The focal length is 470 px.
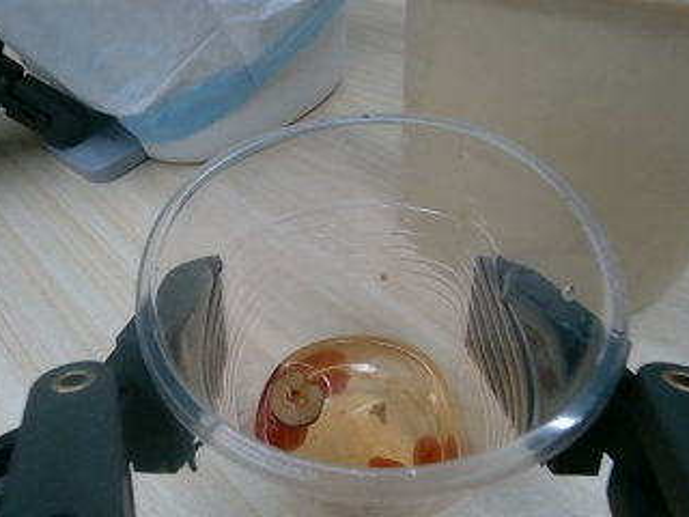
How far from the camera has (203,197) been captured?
0.337 feet

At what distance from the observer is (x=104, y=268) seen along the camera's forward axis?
8.66 inches

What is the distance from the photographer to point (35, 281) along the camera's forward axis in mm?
213

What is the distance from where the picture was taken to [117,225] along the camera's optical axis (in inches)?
9.51

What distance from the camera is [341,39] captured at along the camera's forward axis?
0.312 m

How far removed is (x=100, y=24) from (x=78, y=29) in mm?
10

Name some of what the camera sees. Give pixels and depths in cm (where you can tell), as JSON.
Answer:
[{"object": "blue-grey pedal", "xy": [108, 151], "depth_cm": 26.9}, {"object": "cup", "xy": [367, 229]}]

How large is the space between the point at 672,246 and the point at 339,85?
0.802 feet

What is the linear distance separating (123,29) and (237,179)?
0.472ft

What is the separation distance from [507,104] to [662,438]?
4.58 inches

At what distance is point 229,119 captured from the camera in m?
0.261

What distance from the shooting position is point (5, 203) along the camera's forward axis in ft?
0.823

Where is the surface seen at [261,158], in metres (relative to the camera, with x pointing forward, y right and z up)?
(0.113, -0.020, 0.024)

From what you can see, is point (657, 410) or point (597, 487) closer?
point (657, 410)

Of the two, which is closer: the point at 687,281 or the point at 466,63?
the point at 466,63

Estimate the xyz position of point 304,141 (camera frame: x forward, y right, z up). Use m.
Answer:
(0.116, -0.010, 0.029)

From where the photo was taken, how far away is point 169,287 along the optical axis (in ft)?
0.293

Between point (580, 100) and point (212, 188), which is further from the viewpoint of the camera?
point (580, 100)
